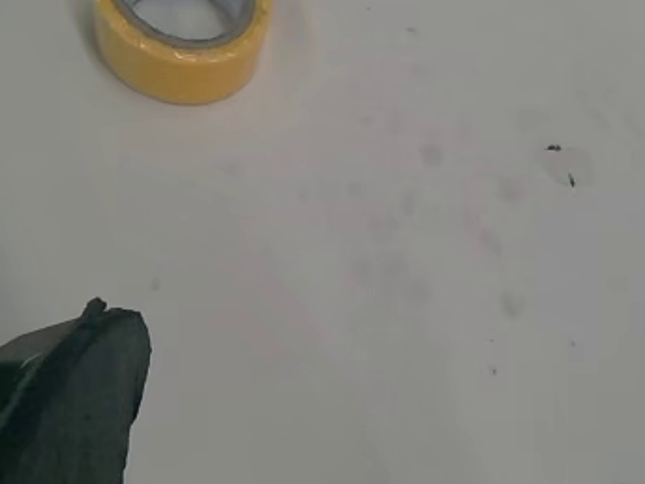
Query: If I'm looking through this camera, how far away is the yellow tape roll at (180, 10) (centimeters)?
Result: ~20.3 cm
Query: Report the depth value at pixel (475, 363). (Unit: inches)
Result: ~7.4 in
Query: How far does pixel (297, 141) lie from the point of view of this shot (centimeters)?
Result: ~20.2 cm
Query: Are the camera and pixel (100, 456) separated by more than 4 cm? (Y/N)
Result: Y
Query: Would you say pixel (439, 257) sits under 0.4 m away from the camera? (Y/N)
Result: Y
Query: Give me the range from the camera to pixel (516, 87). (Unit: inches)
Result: ~9.0 in
